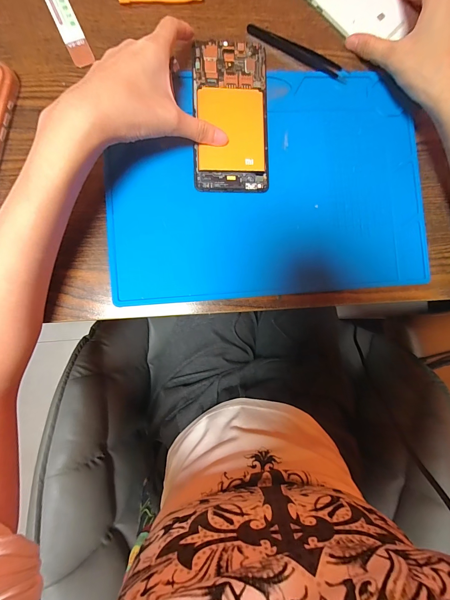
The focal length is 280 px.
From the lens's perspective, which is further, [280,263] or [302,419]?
[302,419]

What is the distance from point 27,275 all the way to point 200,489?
0.288 metres

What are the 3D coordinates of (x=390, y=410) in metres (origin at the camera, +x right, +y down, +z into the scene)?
(0.307, 0.205, 0.521)

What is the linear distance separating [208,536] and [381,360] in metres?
0.481

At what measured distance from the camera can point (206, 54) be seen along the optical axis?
0.901 ft

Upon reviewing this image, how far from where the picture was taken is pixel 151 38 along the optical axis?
0.222m

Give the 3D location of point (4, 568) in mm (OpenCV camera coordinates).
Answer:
(-124, 151, 157)

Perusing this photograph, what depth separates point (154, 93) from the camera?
22.0 centimetres

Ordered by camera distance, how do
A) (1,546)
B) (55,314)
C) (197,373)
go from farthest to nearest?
(197,373) > (55,314) > (1,546)

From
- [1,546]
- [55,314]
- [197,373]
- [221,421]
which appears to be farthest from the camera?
[197,373]

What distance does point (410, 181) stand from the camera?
0.295 metres

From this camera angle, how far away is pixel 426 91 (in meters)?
0.258

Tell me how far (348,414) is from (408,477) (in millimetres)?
146

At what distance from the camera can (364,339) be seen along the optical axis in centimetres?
62.4

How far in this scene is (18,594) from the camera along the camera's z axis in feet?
0.513

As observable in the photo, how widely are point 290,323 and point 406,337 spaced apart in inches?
12.63

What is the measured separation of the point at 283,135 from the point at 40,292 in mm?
273

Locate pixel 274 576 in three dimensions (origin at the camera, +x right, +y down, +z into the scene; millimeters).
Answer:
(30, 171, 173)

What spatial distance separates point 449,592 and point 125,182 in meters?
0.372

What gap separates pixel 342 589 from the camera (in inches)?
6.38

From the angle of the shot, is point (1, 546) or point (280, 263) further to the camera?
point (280, 263)

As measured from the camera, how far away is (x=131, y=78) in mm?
209

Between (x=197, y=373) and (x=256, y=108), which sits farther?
(x=197, y=373)
